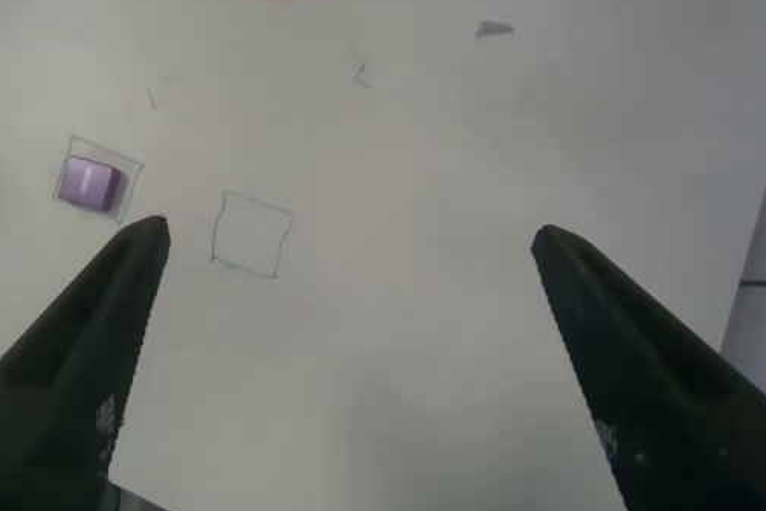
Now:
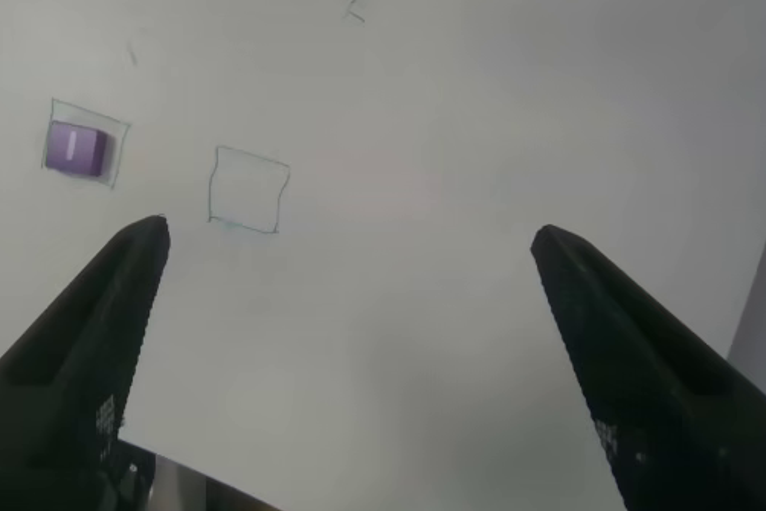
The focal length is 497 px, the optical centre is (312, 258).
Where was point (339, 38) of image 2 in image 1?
[347, 101]
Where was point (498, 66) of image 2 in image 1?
[491, 136]
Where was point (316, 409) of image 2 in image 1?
[303, 456]
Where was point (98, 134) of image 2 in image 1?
[112, 171]
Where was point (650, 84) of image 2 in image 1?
[628, 163]
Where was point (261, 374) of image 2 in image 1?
[251, 417]
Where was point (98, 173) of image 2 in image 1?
[108, 208]
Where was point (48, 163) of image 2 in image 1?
[60, 196]
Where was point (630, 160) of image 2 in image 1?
[611, 231]
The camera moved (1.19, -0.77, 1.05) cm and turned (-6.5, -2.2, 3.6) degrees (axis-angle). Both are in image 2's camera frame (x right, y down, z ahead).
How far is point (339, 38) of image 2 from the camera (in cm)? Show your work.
In image 1: (347, 101)
Lens distortion: small
With the camera's turn undone = (347, 101) rotated by (6.5, 2.2, -3.6) degrees = (356, 33)
Parallax in x = 356 - 339 = 17 px
Pixels from centre = 356 - 312 = 44 px
Depth = (focal length · move right - pixels from centre · move ahead) / parallax = (497 · 1.19 - 44 · 1.05) / 17 = (591.43 - 46.2) / 17 = 545.23 / 17 = 32.1 cm
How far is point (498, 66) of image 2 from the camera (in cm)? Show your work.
In image 1: (491, 136)
Lens distortion: small
With the camera's turn undone = (491, 136) rotated by (6.5, 2.2, -3.6) degrees = (510, 60)
Parallax in x = 510 - 498 = 12 px
Pixels from centre = 510 - 312 = 198 px
Depth = (focal length · move right - pixels from centre · move ahead) / parallax = (497 · 1.19 - 198 · 1.05) / 12 = (591.43 - 207.9) / 12 = 383.53 / 12 = 32.0 cm
